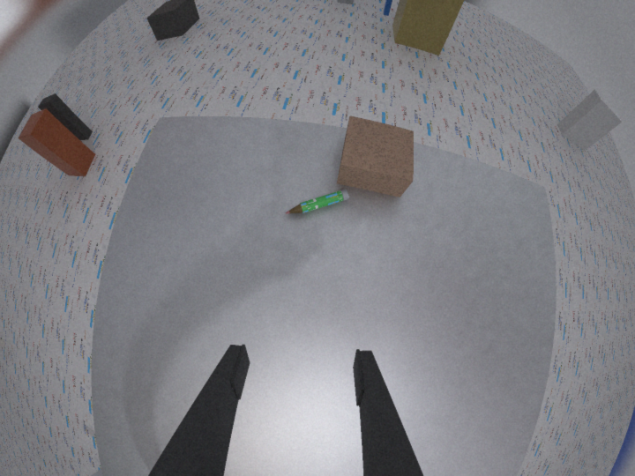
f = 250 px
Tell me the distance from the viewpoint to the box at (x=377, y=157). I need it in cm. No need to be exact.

The camera is 36 cm from the box at (x=377, y=157).

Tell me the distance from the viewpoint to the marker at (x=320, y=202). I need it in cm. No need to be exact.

The camera is 39 cm from the marker at (x=320, y=202).

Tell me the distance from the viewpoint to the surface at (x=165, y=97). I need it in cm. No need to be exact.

The camera is 136 cm from the surface at (x=165, y=97).

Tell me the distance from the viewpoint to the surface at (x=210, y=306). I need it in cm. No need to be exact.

The camera is 36 cm from the surface at (x=210, y=306).

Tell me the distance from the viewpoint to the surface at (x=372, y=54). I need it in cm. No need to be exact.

The camera is 152 cm from the surface at (x=372, y=54).

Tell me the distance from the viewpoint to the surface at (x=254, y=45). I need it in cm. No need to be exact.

The camera is 152 cm from the surface at (x=254, y=45).

